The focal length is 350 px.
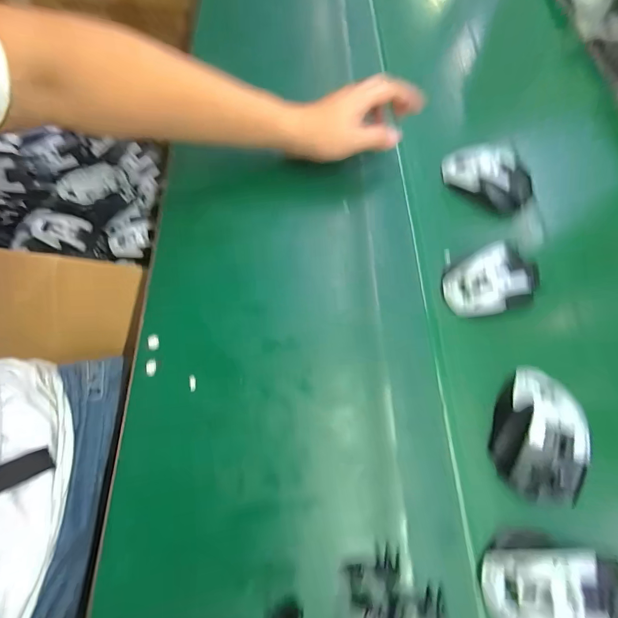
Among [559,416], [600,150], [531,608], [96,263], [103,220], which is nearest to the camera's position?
[531,608]

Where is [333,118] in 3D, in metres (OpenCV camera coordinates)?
(0.026, -0.211, 0.399)

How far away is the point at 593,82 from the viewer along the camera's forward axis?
0.798 m

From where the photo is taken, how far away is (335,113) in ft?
1.308

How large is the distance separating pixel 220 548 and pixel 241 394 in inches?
4.90

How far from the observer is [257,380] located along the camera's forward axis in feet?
1.119

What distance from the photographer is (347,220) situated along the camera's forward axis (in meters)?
0.438

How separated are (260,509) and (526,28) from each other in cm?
110.3

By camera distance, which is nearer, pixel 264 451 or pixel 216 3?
pixel 264 451

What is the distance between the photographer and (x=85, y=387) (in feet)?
1.350

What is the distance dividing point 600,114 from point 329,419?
0.968m

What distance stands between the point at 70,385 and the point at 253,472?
0.259 meters

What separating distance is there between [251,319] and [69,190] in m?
0.491

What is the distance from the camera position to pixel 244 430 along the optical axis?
323mm

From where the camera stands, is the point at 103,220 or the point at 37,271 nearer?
the point at 37,271

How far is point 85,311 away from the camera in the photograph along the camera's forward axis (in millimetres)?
492

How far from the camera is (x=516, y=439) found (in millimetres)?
333

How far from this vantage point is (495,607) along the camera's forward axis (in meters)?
0.283

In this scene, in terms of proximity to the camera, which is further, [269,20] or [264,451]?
[269,20]

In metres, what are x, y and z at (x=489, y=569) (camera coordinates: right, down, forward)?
(0.145, 0.212, 0.295)

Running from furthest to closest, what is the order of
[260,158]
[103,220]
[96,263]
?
[103,220] → [96,263] → [260,158]

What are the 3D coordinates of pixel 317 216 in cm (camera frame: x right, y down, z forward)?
(0.8, -11.4, 44.1)

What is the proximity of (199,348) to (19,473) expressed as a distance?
188 millimetres
